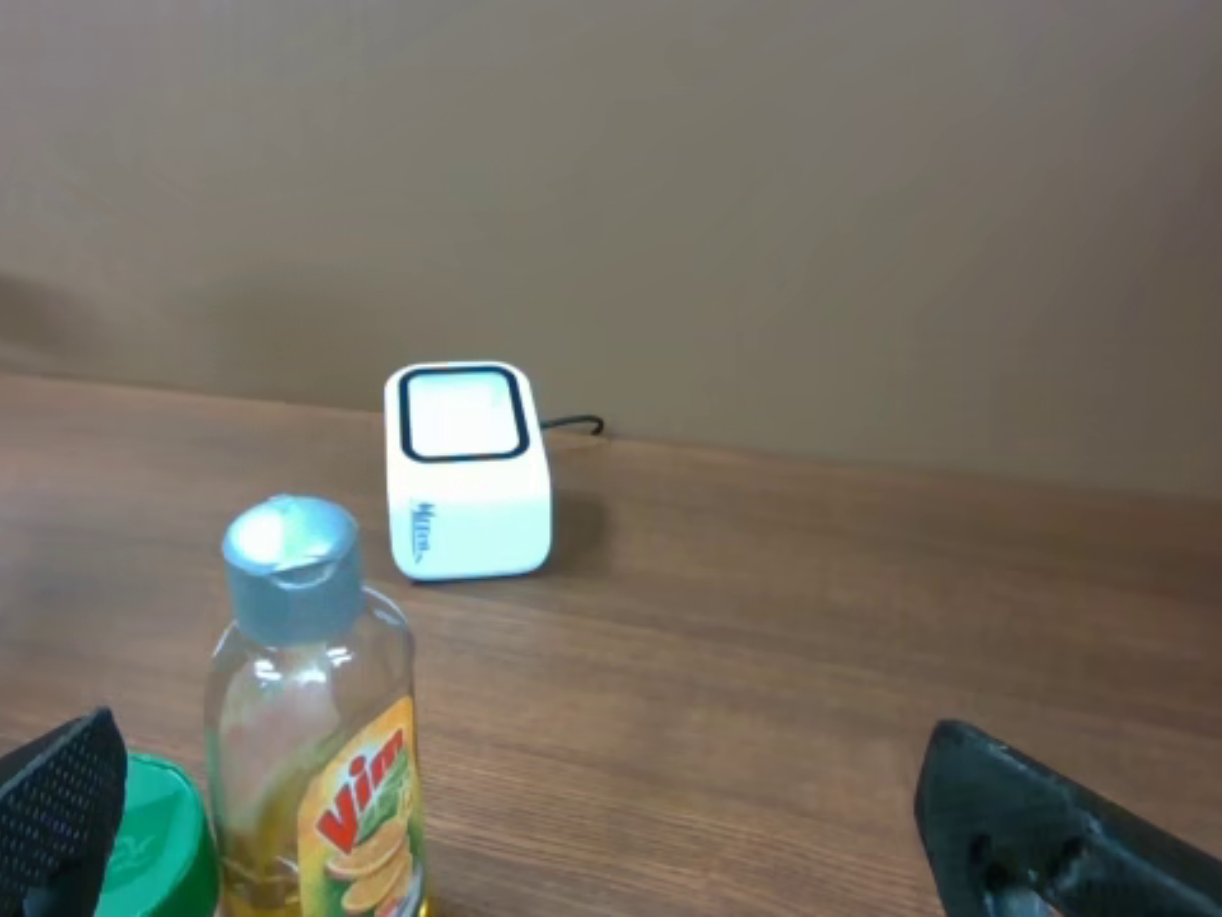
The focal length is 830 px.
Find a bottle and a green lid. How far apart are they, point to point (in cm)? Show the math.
Bottle: pixel (311, 701), depth ≈ 19.9 cm
Green lid: pixel (164, 862), depth ≈ 20.4 cm
Difference across the image ≈ 5.7 cm
Depth difference = 20.4 - 19.9 = 0.5 cm
Total distance = sqrt(difference across the image^2 + depth difference^2) = sqrt(5.7^2 + 0.5^2) = 5.7 cm
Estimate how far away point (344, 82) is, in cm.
58.3
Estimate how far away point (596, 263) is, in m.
0.59
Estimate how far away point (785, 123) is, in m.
0.52
